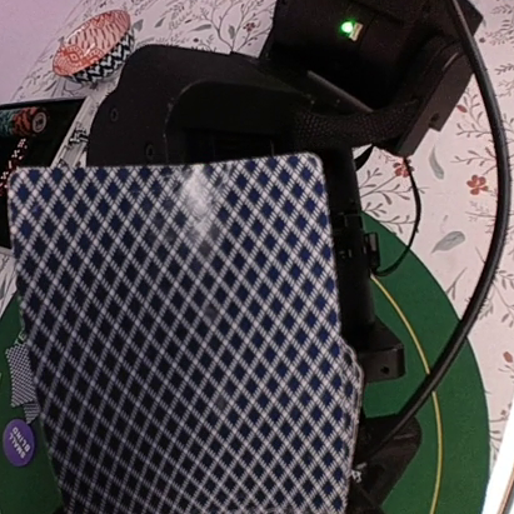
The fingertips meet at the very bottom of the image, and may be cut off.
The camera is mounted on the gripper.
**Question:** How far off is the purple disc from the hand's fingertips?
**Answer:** Something like 13.8 inches.

